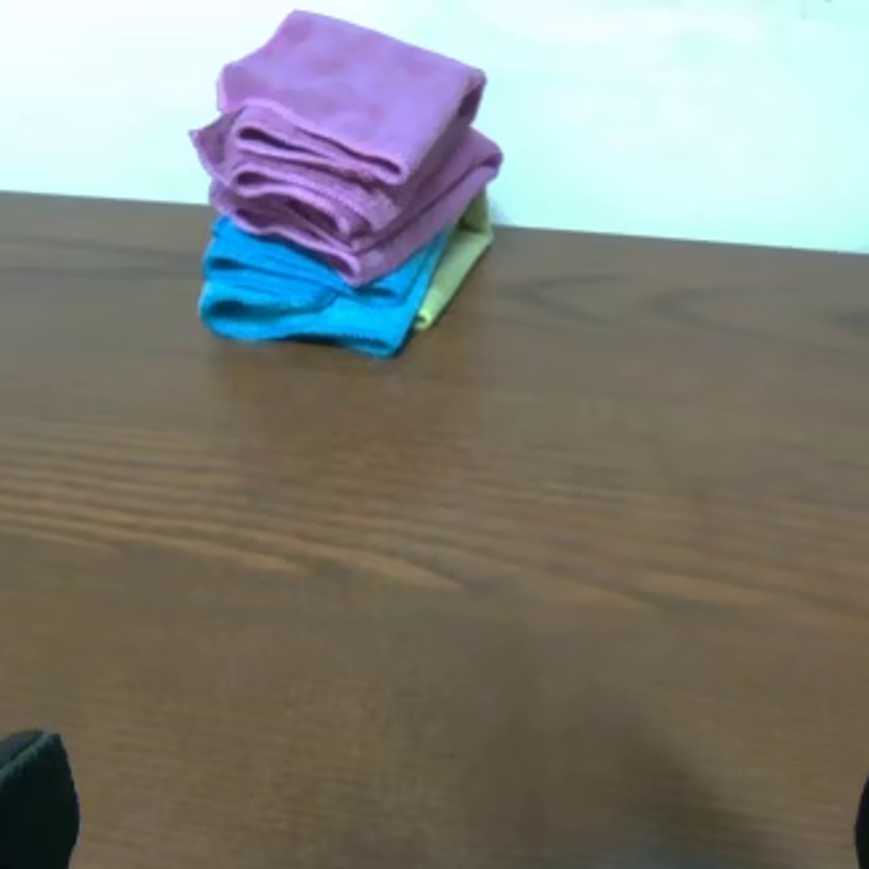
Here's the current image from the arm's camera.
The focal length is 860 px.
> Along the approach direction, how far is the purple cloth at pixel (352,162) past the fingertips? [centimeters] Tell me briefly.
The purple cloth at pixel (352,162) is 35.7 centimetres ahead.
> how much sideways and how much vertical for the gripper to target the purple cloth at pixel (352,162)
[centimeters] Tell me briefly.
About 5.1 centimetres to the left and 2.7 centimetres up.
> Is the blue cloth at pixel (276,294) positioned to the left or right of the gripper in this frame? Tell me briefly.
Left, that's it.
> Determine if the end effector, advanced 80 centimetres along its pointing direction, would still be short of the blue cloth at pixel (276,294).
nope
